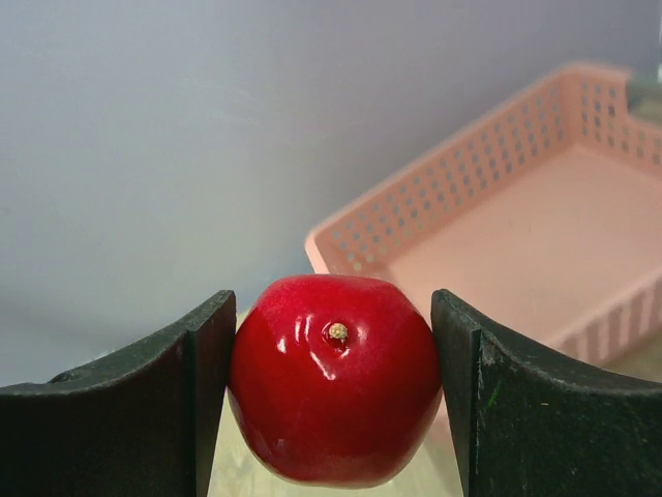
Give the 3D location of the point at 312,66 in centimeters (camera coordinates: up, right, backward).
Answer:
(17.0, -2.3, -36.6)

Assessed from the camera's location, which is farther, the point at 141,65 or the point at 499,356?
the point at 141,65

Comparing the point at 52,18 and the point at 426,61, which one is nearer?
the point at 52,18

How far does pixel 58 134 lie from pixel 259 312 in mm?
346

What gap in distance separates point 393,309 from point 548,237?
28.2cm

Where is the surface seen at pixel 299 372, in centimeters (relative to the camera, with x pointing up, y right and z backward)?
(-3.2, -1.0, -10.9)

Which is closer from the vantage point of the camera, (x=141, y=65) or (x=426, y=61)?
(x=141, y=65)

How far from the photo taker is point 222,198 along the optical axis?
42.6cm

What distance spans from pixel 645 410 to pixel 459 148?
351 millimetres

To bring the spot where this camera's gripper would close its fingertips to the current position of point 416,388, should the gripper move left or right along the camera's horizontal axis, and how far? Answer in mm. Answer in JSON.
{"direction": "right", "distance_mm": 24}

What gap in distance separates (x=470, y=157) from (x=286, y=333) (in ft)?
1.04

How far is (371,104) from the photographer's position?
0.40 meters

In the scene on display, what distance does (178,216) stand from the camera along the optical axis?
42.9 cm

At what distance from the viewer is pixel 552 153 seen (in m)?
0.40

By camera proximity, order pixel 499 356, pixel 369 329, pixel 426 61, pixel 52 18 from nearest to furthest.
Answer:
1. pixel 499 356
2. pixel 369 329
3. pixel 52 18
4. pixel 426 61

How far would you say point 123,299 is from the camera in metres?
0.48

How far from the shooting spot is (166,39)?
0.33 m

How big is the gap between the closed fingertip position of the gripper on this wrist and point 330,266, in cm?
20.0

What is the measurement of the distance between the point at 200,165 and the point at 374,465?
0.36m

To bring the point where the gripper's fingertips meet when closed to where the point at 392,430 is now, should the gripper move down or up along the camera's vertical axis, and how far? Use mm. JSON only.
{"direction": "down", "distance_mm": 32}

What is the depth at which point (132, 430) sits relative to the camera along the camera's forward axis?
0.236 feet

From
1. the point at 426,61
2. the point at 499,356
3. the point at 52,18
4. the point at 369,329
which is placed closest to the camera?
the point at 499,356

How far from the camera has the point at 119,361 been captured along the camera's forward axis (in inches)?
3.22

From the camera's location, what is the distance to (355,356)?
0.362 feet

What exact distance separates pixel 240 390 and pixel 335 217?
26.4cm

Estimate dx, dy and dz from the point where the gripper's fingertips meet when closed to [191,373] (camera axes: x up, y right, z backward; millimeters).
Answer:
(-13, -35, 50)

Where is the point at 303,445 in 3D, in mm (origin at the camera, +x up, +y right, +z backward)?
(-51, -9, -108)
